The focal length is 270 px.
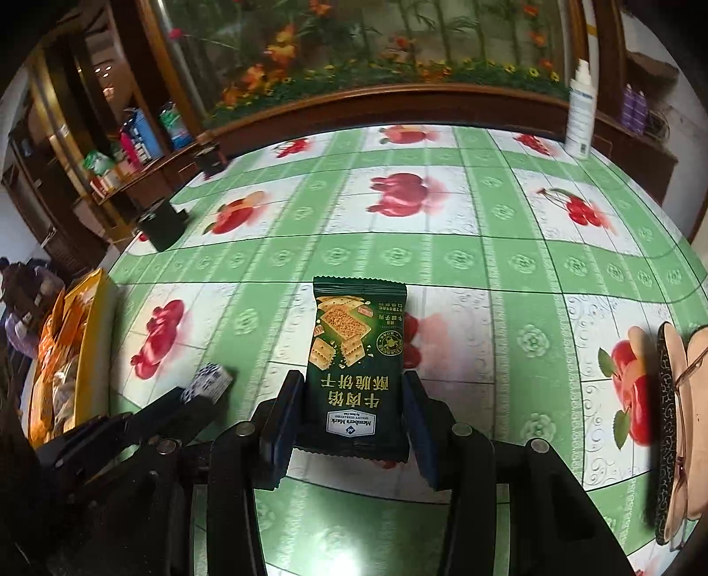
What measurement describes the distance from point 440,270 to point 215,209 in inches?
12.73

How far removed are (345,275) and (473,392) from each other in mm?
123

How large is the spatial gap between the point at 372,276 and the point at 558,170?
0.311 metres

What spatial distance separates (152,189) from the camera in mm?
1109

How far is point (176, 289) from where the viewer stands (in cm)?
25.0

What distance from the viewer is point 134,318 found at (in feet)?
0.793

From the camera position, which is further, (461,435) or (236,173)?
(236,173)

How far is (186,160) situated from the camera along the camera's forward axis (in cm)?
107.1

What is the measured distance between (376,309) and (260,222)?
207mm

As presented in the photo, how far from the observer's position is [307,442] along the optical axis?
10.8 centimetres

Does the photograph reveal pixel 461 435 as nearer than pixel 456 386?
Yes

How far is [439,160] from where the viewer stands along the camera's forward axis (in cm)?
29.5

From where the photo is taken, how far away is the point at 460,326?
16.1cm

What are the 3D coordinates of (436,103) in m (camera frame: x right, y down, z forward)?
(0.339, -0.784, 0.801)

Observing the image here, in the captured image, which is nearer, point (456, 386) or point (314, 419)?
point (314, 419)

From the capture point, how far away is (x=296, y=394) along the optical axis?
103 millimetres

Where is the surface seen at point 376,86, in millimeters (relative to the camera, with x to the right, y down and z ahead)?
(106, -873, 821)

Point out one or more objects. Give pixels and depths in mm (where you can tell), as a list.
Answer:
- dark green cracker pack [359,355]: 126 mm
- case [677,426]
